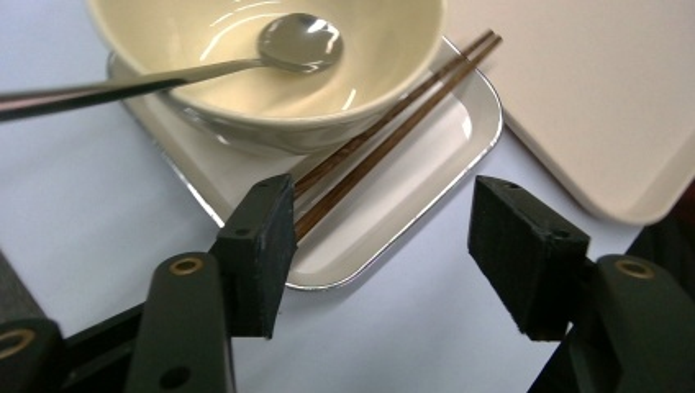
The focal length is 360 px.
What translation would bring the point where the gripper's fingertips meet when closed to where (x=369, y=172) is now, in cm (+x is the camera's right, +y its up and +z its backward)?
(0.1, 1.4, -6.2)

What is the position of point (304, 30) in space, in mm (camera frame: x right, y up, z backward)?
(-22, 84, -178)

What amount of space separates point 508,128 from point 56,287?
0.230 metres

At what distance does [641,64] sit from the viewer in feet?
0.784

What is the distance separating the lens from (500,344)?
0.549 feet

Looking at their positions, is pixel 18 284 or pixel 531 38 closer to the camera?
pixel 18 284

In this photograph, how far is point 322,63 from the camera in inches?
6.89

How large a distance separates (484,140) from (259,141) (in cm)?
12.4

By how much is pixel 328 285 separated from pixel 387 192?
0.055 meters

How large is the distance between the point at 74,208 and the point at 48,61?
0.248ft

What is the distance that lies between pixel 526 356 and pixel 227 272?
0.519 ft

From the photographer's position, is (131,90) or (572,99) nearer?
(131,90)

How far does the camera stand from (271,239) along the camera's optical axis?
3.10 inches

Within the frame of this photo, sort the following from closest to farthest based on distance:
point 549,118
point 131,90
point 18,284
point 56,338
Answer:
point 56,338, point 131,90, point 18,284, point 549,118

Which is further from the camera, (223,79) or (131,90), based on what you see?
(223,79)

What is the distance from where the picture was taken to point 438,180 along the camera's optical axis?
0.582ft

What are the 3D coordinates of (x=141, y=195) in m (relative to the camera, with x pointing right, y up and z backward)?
(-0.091, 0.000, -0.157)

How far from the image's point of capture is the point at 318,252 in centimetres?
15.6

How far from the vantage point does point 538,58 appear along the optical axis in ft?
0.728

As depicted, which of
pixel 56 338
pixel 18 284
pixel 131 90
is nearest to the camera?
pixel 56 338

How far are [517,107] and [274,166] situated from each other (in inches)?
5.65

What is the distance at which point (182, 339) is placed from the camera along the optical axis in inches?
2.05

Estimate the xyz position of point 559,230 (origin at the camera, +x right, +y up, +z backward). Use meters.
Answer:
(0.044, -0.007, -0.073)

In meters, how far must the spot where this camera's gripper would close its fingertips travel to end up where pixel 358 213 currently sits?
0.055

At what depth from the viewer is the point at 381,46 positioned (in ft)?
0.553

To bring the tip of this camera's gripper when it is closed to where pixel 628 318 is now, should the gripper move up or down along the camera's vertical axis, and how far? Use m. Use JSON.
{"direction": "down", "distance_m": 0.017}

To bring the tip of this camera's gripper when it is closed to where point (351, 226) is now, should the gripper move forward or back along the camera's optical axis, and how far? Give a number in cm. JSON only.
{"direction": "forward", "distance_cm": 5.1}
